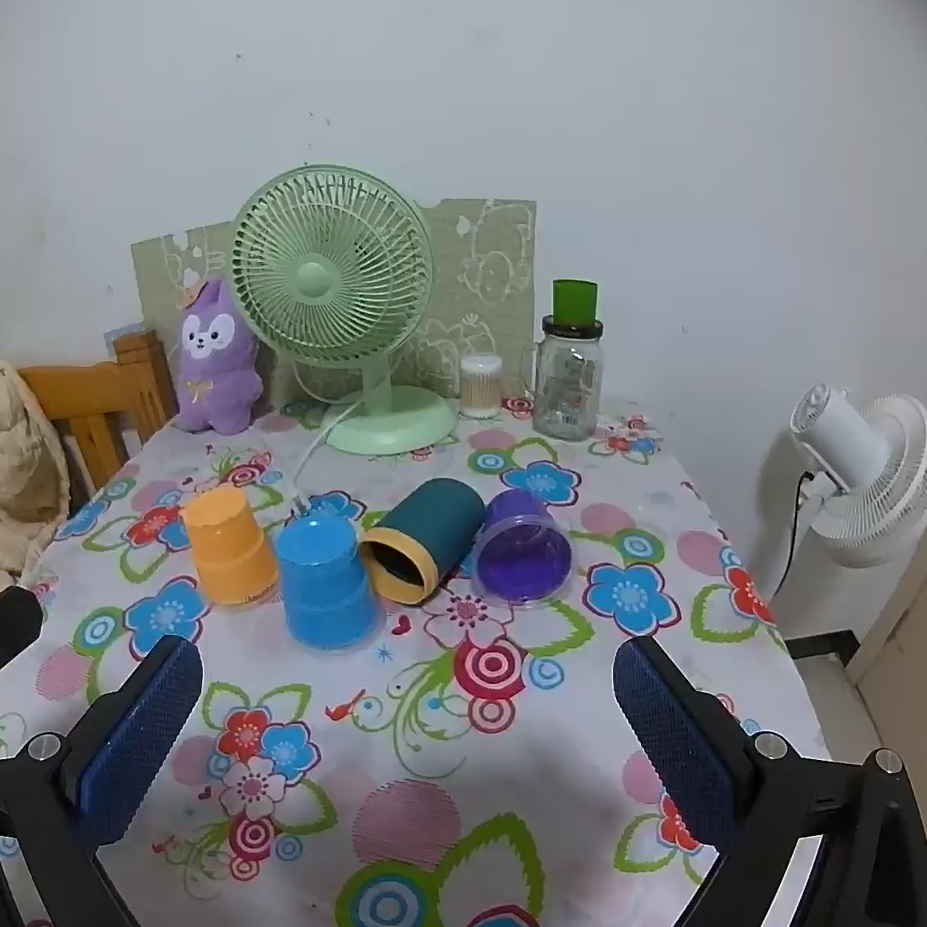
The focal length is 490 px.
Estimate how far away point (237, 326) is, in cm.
59.8
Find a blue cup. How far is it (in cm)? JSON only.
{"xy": [326, 582], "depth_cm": 29.8}
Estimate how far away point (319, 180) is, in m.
0.382
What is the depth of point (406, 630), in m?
0.345
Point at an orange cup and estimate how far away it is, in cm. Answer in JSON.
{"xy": [230, 547], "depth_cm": 34.2}
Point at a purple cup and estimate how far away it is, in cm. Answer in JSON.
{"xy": [523, 543], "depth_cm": 36.8}
